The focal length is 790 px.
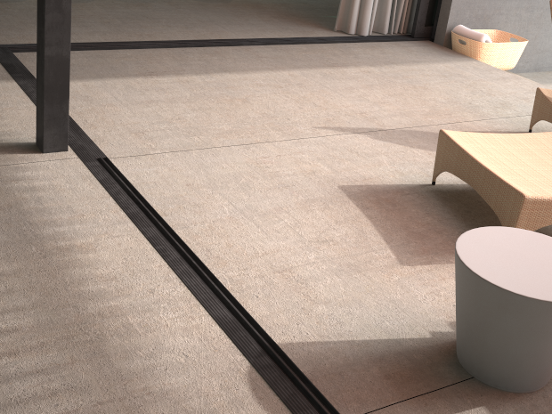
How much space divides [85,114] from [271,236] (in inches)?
62.7

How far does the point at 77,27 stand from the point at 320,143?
2601 millimetres

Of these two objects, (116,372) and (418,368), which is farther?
(418,368)

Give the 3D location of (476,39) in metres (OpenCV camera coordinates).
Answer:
(1.72, -1.43, 6.64)

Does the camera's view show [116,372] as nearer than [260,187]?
Yes

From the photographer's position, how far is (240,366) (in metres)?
2.47

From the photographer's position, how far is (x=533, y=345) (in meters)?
2.42

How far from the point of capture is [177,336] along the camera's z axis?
8.42 feet

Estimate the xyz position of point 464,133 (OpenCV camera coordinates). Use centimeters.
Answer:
(95, -37, 394)

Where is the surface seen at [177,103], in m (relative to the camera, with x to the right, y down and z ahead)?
(-0.59, -0.62, 4.69)

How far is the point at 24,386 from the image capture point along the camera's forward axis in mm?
2267

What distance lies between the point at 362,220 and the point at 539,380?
1210 millimetres

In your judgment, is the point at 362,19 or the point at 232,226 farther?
the point at 362,19

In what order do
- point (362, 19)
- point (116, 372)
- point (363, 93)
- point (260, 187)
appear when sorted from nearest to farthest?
point (116, 372)
point (260, 187)
point (363, 93)
point (362, 19)

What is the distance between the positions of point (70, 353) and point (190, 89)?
2.80 metres

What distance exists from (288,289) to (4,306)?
1.00m

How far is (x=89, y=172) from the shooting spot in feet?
11.9

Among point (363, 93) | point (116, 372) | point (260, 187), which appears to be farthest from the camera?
point (363, 93)

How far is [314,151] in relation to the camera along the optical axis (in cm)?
425

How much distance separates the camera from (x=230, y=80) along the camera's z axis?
5.25 meters

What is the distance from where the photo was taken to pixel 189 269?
295cm

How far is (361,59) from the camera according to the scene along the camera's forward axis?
6.20 m

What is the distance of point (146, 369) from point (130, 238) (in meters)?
0.82
